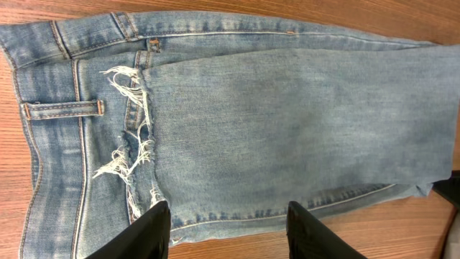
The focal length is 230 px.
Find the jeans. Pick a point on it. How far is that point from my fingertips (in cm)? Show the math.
Where the fingertips would meet: at (228, 212), depth ≈ 9.5 cm
Jeans: at (245, 114), depth ≈ 24.7 cm
Forward = object depth − fingertip depth = 24.7 − 9.5 = 15.2 cm
Right of the fingertips ≈ 1.6 cm
Down from the fingertips ≈ -5.1 cm
Total distance = √(forward² + right² + down²) = √(15.2² + 1.6² + (-5.1)²) = 16.1 cm
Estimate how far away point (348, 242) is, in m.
0.344
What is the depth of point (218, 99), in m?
0.236
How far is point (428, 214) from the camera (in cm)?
39.0
